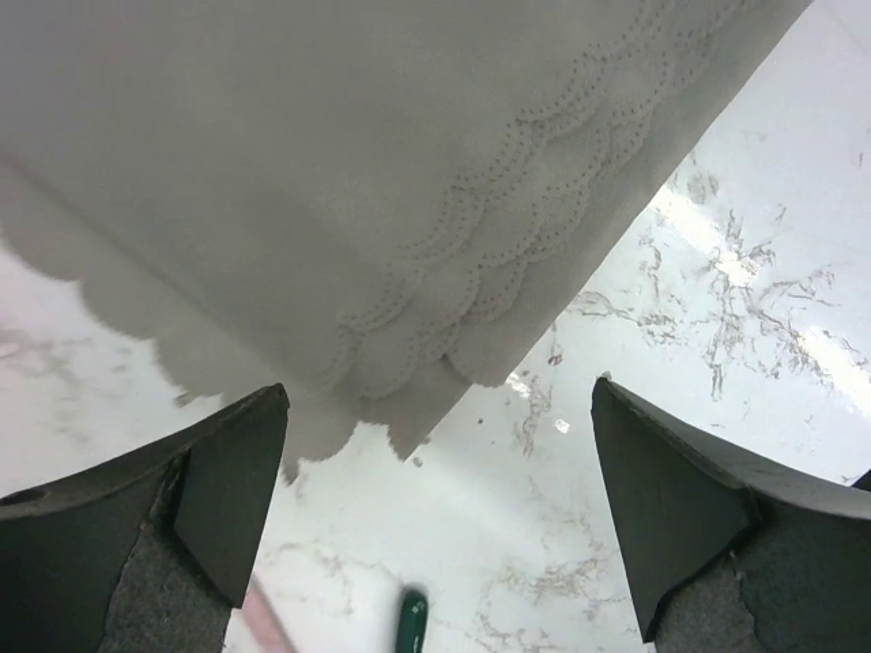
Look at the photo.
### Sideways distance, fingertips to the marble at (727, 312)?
right 5.1 inches

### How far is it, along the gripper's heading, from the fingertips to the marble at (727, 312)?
~3.0 inches

